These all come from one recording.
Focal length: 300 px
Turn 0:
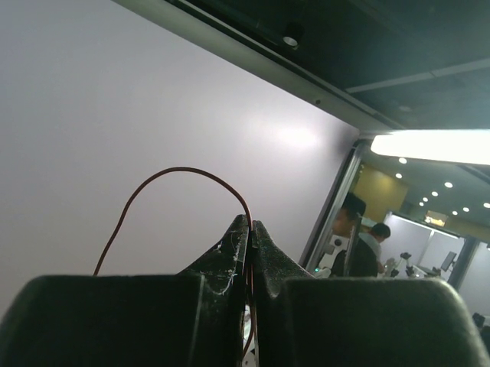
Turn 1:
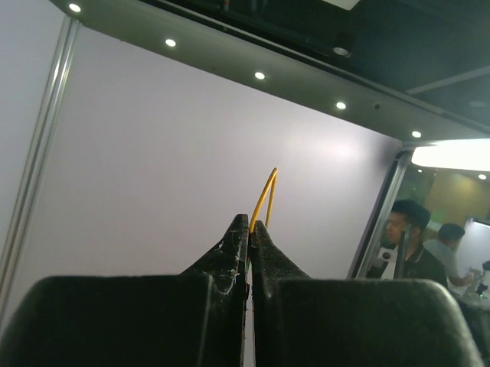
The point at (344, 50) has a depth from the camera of 2.99 metres.
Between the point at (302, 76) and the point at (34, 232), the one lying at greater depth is the point at (302, 76).
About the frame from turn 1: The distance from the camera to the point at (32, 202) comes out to 0.85 metres.
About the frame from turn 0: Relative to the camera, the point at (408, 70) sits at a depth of 2.73 metres.
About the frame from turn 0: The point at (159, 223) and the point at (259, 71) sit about 2.85 metres from each other.
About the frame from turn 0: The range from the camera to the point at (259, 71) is 3.29 metres.
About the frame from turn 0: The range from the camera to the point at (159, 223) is 0.82 metres.
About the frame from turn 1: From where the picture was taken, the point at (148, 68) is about 0.84 metres away.
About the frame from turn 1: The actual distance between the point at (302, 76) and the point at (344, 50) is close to 0.66 metres.
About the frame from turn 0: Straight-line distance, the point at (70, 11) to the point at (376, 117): 3.76 metres.
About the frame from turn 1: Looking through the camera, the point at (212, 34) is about 3.32 metres away.
